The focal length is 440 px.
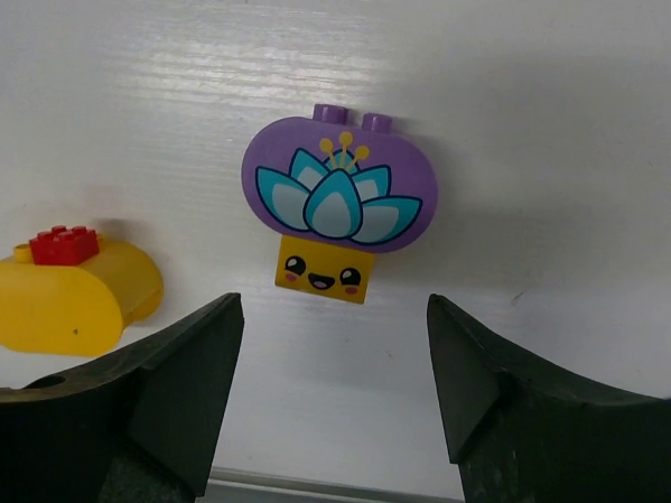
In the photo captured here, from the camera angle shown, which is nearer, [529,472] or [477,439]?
[529,472]

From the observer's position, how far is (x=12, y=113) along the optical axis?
182 mm

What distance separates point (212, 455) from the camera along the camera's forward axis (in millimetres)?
122

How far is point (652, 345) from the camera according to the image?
0.174 metres

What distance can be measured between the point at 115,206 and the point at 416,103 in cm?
13.1

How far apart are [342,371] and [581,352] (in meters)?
0.103

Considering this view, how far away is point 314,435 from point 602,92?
18.9 cm

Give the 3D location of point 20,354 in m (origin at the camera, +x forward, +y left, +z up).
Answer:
(0.222, 0.156, -0.051)

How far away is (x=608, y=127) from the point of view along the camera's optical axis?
0.152 meters

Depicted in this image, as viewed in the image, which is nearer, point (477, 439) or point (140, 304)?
point (477, 439)

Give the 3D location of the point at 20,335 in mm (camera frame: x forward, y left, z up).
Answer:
(178, 126, -34)

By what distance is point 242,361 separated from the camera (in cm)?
20.4

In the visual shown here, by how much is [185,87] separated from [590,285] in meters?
0.176

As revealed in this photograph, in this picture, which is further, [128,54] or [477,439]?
[128,54]

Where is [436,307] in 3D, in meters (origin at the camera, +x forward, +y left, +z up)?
(0.133, -0.031, -0.017)

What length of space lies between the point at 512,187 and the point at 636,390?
0.345 feet

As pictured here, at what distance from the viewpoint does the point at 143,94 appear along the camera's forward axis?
0.565ft

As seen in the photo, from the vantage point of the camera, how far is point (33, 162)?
0.188m

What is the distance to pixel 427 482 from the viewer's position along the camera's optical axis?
21.2cm

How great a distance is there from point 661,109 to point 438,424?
0.154 metres

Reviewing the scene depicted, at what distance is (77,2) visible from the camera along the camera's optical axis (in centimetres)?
16.5

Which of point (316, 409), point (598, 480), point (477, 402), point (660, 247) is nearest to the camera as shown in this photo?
point (598, 480)

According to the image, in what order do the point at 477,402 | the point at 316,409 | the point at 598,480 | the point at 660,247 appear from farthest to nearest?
the point at 316,409 > the point at 660,247 > the point at 477,402 > the point at 598,480
